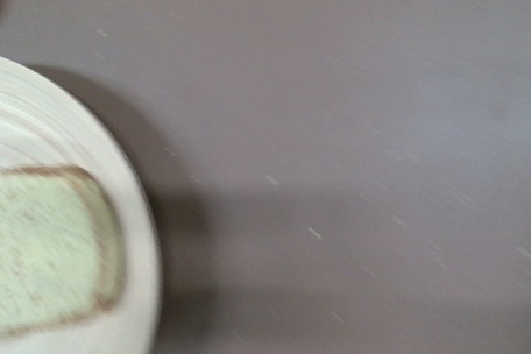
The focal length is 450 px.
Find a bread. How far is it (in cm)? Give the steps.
Location: (25, 253)
Opposite edges: (5, 171), (40, 329)
Span in pixels = sqrt((40 - 5)**2 + (329 - 171)**2) = 162 px
Actual span ~ 10.3 cm
Distance = focal length * actual span / span in pixels = 450 * 10.3 / 162 = 28.6 cm
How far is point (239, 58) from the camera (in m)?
0.30
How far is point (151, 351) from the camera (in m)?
0.32
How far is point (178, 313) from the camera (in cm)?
31.7
